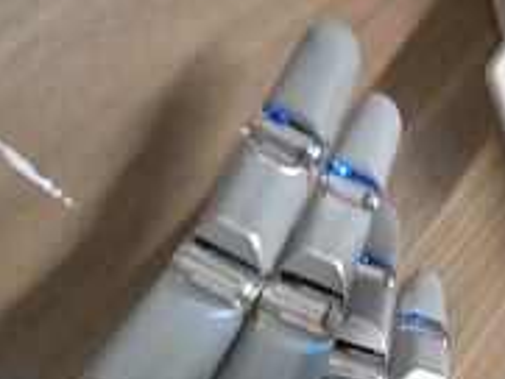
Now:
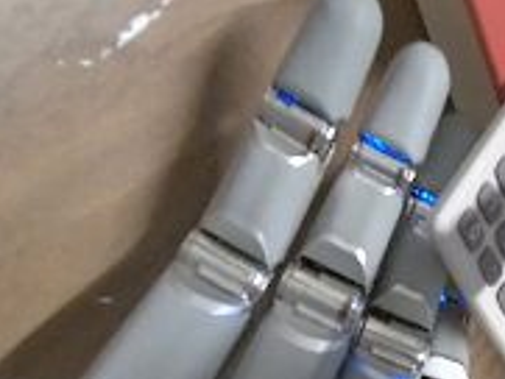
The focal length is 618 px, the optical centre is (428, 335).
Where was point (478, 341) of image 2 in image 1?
[502, 209]
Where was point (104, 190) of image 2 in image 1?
[248, 42]
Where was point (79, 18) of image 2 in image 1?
out of view
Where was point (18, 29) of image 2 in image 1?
out of view
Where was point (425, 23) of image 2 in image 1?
out of view
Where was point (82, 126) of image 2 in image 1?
out of view
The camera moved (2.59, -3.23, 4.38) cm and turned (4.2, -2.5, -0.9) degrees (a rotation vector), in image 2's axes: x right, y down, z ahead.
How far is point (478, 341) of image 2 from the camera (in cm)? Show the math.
Same point in image 1: (502, 209)
Lens distortion: small, but non-square pixels can throw off triangulation
Estimated depth ≈ 22.6 cm
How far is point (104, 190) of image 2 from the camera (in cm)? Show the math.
Same point in image 1: (248, 42)
Lens distortion: small, but non-square pixels can throw off triangulation
Estimated depth ≈ 12.3 cm
